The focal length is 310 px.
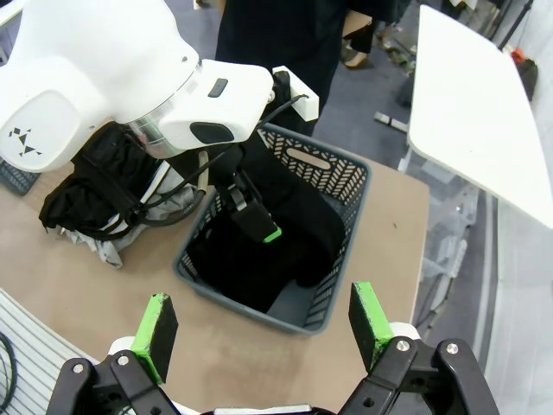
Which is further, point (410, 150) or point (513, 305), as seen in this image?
point (410, 150)

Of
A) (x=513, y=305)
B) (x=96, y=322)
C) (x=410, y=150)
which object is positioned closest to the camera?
(x=96, y=322)

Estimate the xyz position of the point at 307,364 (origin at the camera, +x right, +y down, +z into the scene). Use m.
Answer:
(0.051, 0.247, 0.479)

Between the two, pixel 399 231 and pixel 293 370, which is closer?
pixel 293 370

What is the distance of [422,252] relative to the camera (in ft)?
1.97

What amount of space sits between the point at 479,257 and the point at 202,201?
175.9 centimetres

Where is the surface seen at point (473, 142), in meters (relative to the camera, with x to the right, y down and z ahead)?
(0.595, -0.220, 0.797)

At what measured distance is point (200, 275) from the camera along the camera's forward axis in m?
0.47

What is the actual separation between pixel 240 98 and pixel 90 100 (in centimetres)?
10.6

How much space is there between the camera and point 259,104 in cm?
21.6

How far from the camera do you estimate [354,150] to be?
186.6 cm

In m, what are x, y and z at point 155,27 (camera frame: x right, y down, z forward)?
(-0.080, -0.125, 0.171)

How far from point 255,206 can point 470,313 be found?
170.6 cm

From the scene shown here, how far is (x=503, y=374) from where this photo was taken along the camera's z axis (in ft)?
3.66

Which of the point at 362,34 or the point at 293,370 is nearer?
the point at 293,370

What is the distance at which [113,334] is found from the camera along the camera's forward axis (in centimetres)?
45.9

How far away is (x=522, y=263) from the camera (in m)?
1.34

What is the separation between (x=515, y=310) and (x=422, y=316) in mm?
542

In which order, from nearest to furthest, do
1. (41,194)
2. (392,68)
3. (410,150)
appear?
(41,194) → (410,150) → (392,68)

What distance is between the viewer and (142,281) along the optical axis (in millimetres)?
508

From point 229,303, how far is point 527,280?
1.64 m

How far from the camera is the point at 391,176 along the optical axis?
67.7cm

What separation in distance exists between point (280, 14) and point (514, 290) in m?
1.71
